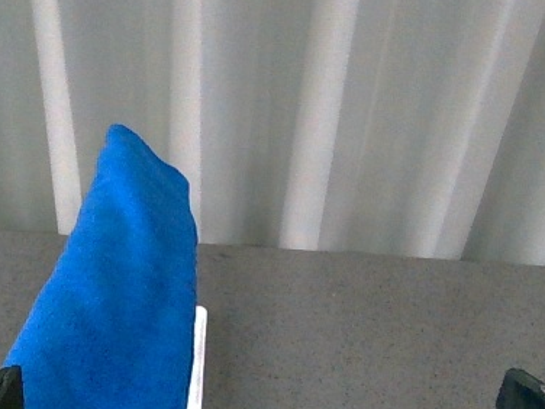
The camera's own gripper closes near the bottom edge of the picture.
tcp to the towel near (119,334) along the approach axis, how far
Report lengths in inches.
6.8 inches
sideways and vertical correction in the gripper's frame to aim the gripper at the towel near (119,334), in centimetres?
Left: 5.3 centimetres, down: 11.5 centimetres
